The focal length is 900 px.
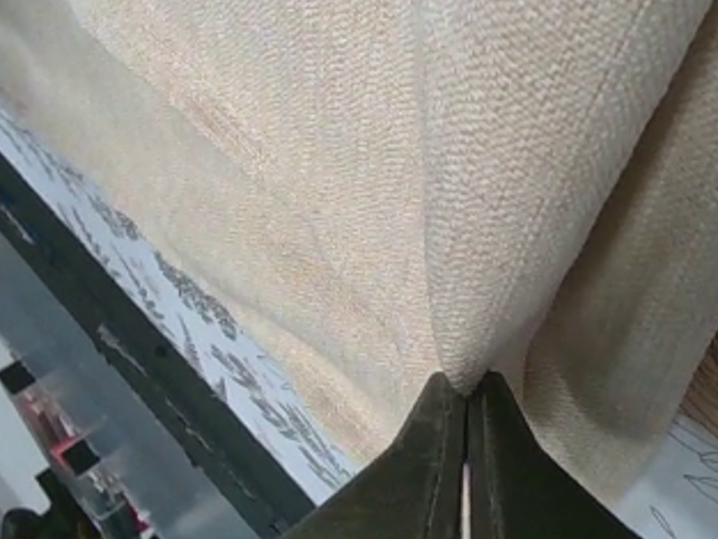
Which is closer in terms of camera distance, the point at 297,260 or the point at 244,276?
the point at 297,260

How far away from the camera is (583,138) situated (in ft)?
0.333

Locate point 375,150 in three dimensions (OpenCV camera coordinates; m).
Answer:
(0.003, -0.021, 0.158)

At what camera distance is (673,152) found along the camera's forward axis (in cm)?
10.2

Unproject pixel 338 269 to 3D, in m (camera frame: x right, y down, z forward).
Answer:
(-0.004, 0.000, 0.194)

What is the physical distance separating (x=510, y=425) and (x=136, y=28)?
13.6 centimetres

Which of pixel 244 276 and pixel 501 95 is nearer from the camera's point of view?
pixel 501 95

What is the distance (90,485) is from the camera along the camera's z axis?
2.975 feet

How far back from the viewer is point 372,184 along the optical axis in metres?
0.164

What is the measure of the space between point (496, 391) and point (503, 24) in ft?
0.171

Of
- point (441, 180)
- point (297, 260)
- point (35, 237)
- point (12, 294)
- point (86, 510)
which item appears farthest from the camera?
point (86, 510)

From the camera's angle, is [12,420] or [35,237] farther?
[12,420]

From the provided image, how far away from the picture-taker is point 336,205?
0.179 m

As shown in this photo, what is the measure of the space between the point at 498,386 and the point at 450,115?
0.041m

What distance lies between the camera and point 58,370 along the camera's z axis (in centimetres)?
71.7

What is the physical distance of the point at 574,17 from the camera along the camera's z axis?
91 mm

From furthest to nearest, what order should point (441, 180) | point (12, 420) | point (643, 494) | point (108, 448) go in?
point (12, 420)
point (108, 448)
point (643, 494)
point (441, 180)

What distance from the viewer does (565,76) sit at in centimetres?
9.7

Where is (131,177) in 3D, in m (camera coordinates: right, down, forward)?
(-0.064, -0.026, 0.268)

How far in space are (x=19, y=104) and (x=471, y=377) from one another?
0.225 meters

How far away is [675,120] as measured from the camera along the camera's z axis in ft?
0.327

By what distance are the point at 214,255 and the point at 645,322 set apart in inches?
5.87

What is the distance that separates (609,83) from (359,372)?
0.430 ft
